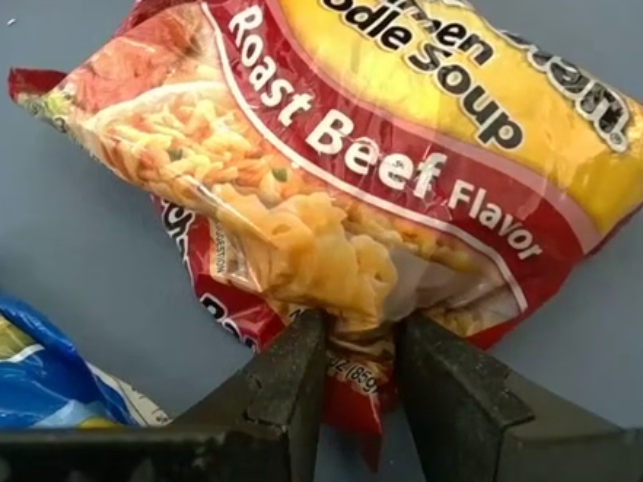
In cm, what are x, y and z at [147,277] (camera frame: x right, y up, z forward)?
(-4.3, -0.9, 11.7)

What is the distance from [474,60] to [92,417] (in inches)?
3.89

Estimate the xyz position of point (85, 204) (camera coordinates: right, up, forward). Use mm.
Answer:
(-64, 10, 126)

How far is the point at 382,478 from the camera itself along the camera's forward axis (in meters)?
0.098

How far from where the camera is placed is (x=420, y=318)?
10.0cm

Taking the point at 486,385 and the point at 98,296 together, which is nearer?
the point at 486,385

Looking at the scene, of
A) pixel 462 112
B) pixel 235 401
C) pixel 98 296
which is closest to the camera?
pixel 235 401

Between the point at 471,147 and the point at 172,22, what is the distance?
77mm

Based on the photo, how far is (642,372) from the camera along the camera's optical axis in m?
0.105

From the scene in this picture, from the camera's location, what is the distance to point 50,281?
0.116m

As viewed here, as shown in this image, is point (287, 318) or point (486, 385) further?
point (287, 318)

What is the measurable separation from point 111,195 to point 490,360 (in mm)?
103

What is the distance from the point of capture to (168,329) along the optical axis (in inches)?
4.35

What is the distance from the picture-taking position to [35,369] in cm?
8.3

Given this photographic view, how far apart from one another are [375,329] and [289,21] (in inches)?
2.73

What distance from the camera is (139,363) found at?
0.107m

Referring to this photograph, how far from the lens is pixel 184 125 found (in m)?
0.103

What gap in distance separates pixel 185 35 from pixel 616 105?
0.097m

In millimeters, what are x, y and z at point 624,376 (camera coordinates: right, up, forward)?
(68, -30, 105)

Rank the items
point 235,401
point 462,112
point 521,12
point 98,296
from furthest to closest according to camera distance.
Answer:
1. point 521,12
2. point 98,296
3. point 462,112
4. point 235,401

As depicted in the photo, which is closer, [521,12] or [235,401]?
[235,401]

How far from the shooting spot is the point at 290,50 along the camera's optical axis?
103mm

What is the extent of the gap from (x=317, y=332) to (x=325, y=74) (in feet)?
0.174
